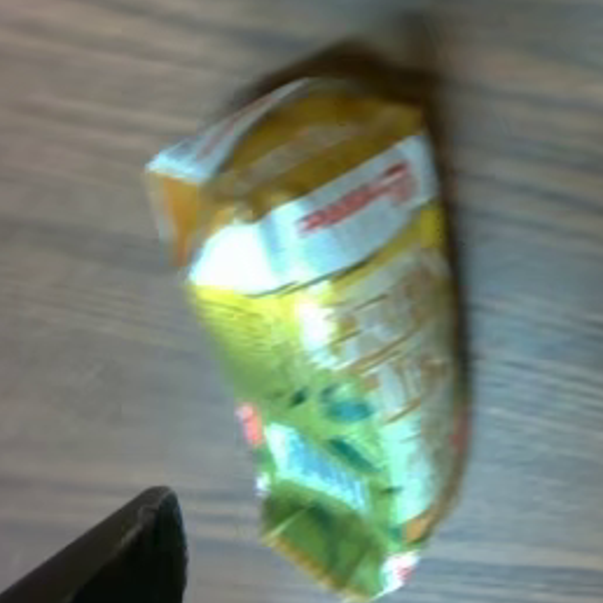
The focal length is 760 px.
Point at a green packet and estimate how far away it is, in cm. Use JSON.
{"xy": [293, 190], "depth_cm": 15.1}
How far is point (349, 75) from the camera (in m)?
0.187
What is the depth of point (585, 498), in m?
0.241
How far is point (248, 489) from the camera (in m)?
0.257
